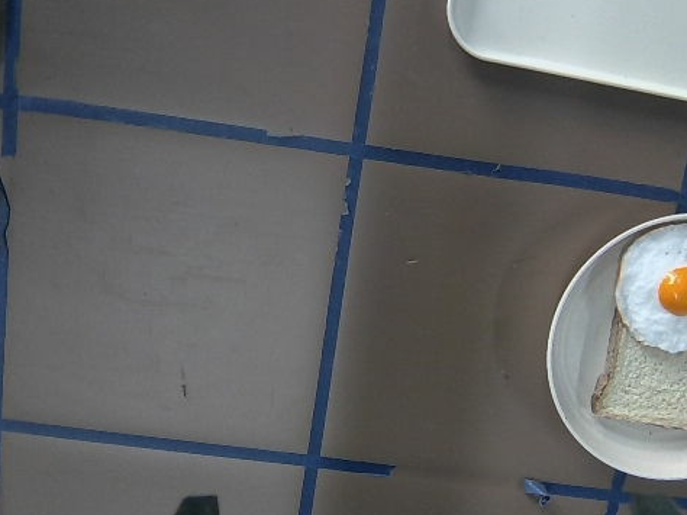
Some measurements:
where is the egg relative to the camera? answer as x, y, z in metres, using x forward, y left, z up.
(0.465, -0.215, -0.010)
